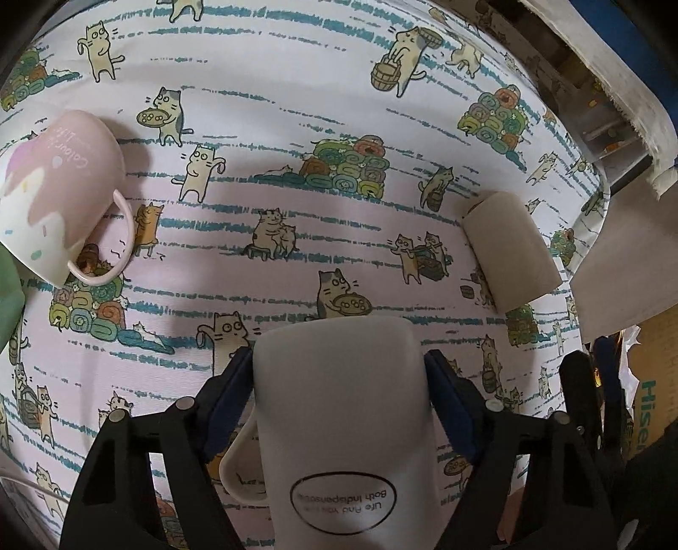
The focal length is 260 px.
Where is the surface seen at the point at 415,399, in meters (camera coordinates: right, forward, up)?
(0.030, 0.089, -0.044)

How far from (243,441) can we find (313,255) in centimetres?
12.8

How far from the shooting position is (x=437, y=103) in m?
0.144

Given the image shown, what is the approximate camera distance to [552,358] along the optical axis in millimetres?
243

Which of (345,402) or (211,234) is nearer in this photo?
(345,402)

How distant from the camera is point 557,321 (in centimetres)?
27.2

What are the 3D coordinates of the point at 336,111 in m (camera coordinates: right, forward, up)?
(-0.001, 0.149, 0.116)

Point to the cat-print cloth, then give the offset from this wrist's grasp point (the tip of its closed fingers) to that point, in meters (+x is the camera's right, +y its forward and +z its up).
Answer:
(296, 140), offset (-0.030, 0.042, 0.141)

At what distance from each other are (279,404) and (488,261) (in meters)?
0.222

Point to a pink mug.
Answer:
[55,198]

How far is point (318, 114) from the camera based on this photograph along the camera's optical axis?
0.494 ft

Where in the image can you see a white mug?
(345, 423)

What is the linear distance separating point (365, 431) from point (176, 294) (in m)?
0.130

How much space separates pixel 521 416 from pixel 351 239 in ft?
0.528

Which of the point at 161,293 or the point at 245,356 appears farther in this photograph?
the point at 161,293

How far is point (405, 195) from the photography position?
22.7 centimetres

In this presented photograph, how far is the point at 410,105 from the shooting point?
0.146 m

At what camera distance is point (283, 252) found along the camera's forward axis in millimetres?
171

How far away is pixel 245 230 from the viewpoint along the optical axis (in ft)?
0.548

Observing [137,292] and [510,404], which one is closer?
[137,292]
